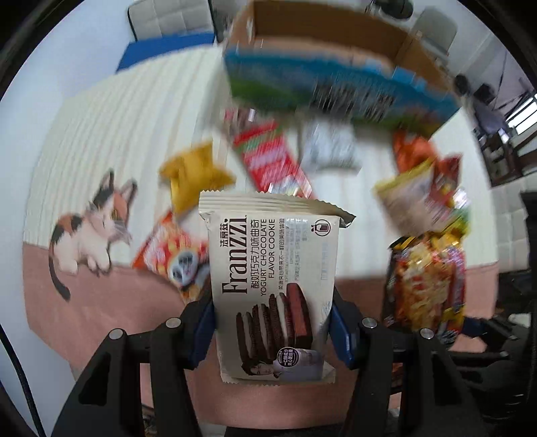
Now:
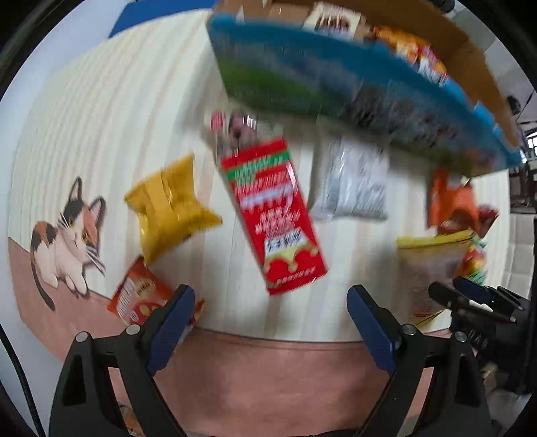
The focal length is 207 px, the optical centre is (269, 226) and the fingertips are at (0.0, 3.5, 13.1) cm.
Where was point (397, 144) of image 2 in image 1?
[357, 120]
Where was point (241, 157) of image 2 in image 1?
[248, 134]
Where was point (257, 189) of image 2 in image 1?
[260, 152]
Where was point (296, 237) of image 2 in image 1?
[293, 180]
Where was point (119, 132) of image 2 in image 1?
[150, 130]
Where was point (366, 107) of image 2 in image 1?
[324, 95]
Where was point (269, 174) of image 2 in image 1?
[266, 143]
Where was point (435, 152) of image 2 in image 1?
[389, 120]
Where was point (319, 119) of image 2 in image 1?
[297, 111]
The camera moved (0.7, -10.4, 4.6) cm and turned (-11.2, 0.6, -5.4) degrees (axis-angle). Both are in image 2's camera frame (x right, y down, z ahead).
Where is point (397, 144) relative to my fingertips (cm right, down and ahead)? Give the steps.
In image 1: (357, 120)
Lens distortion: too large to triangulate
Depth ≈ 17.7 cm
Right of the camera ≈ 13.6 cm
Down from the camera ≈ -8.7 cm
Offset = (right, down, depth) − fingertips = (13.6, -8.7, 17.7) − (0.0, 3.5, 13.1) = (13.6, -12.2, 4.6) cm
Is that point where the fingertips would close? no
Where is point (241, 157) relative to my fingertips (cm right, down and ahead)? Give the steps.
In image 1: (248, 134)
Lens distortion: too large to triangulate
Depth ≈ 17.3 cm
Right of the camera ≈ -2.4 cm
Down from the camera ≈ -6.1 cm
Offset = (right, down, depth) − fingertips = (-2.4, -6.1, 17.3) − (0.0, 3.5, 13.1) = (-2.4, -9.6, 4.2) cm
Is that point where the fingertips would close? no
